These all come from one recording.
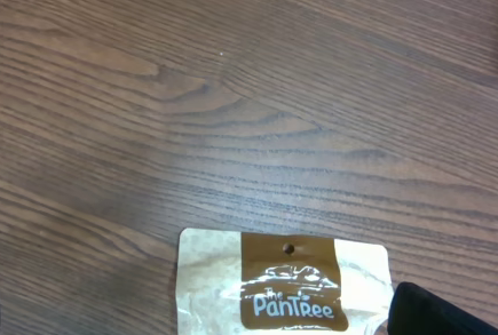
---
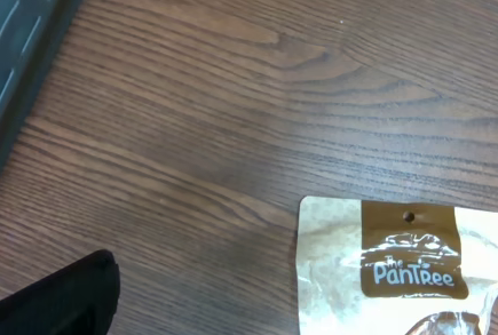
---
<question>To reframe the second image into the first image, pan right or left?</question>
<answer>right</answer>
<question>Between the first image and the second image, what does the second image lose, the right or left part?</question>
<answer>right</answer>
